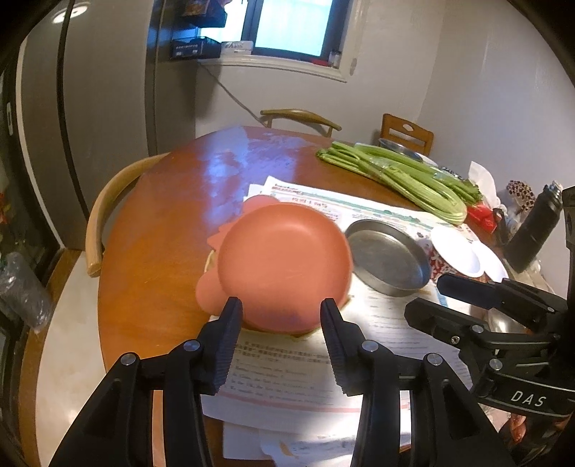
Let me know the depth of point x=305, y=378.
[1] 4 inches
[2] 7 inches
[2]
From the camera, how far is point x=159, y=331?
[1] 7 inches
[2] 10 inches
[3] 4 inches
[1]
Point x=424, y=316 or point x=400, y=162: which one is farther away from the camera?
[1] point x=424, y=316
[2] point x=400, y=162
[2]
